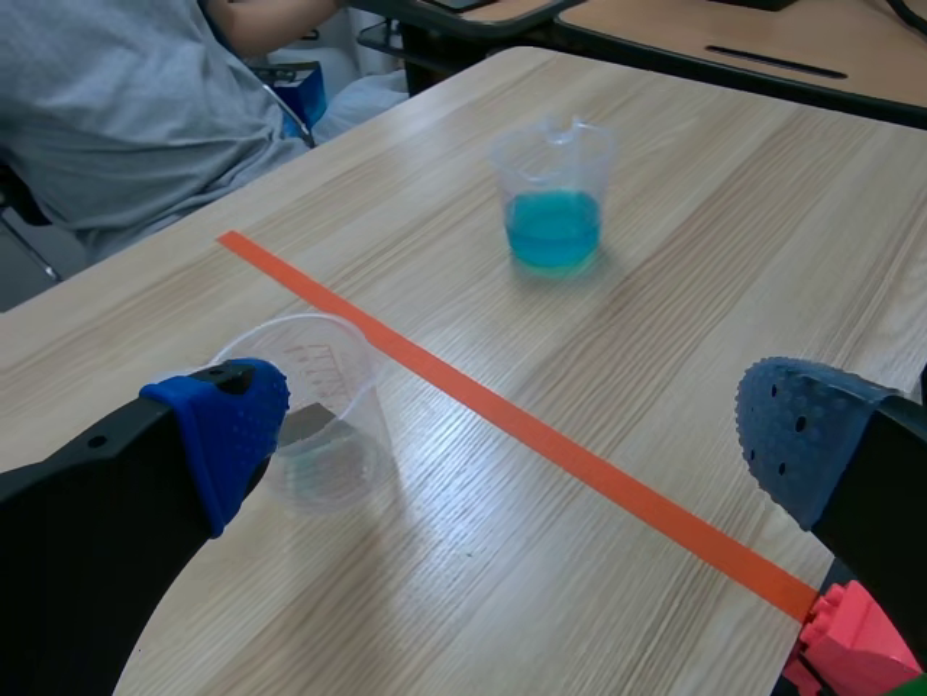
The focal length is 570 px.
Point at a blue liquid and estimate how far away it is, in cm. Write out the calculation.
Pixel: (552, 225)
Endpoints: (508, 232), (600, 225)
Apparent span = sqrt((600 - 508)^2 + (232 - 225)^2) = 92 px
True span ≈ 7.2 cm
Distance from the camera = focal length * true span / apparent span = 570 * 7.2 / 92 = 44.6 cm
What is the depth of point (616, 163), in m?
0.570
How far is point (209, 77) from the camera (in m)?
0.810
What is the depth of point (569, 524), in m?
0.312
